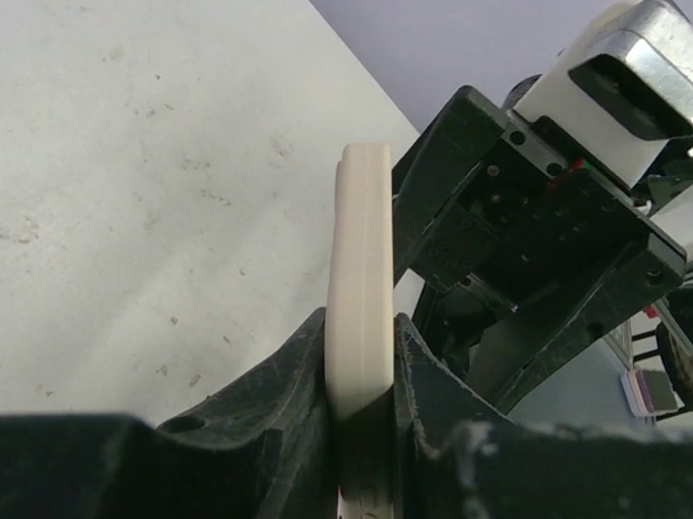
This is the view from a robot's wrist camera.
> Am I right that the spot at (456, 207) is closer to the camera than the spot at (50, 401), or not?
yes
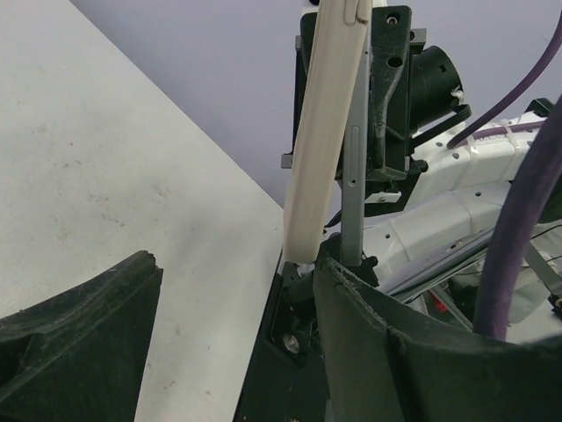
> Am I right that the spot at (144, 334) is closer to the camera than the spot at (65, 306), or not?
no
